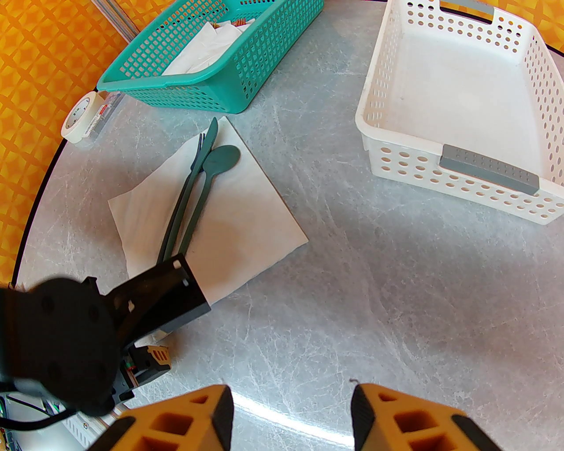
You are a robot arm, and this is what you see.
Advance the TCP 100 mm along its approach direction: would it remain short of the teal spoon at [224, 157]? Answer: Yes.
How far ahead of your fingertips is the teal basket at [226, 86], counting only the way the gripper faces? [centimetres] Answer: ~25.9 cm.
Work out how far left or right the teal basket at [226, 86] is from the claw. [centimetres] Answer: Left 6.5 cm.
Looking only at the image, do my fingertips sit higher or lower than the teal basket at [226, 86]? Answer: Lower.
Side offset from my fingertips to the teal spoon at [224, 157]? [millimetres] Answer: Left 70 mm.
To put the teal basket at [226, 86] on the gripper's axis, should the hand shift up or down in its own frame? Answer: Up.
